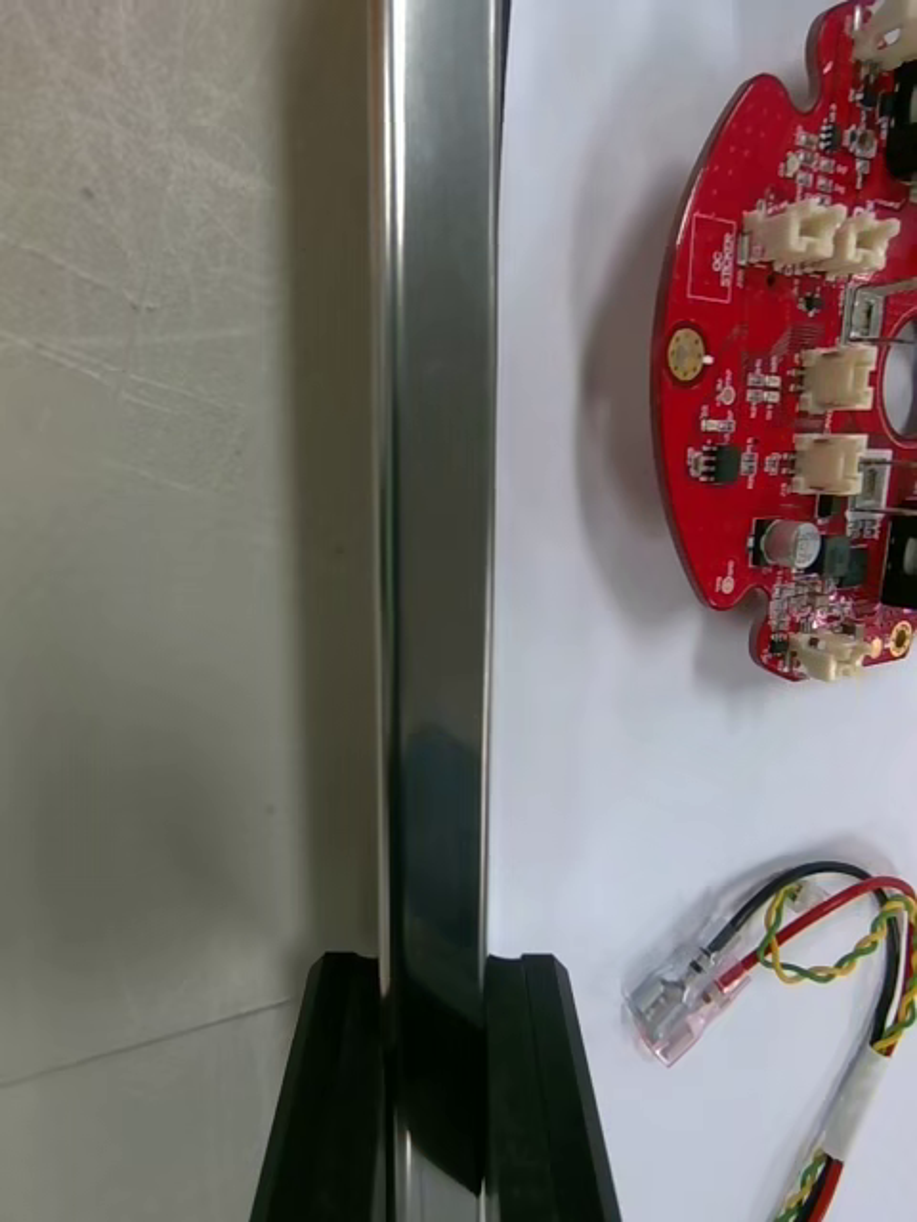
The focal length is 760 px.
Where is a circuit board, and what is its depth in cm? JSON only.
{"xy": [803, 344], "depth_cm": 11.5}
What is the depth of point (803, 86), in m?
0.115
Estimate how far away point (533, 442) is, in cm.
10.9
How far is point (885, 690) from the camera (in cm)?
14.3
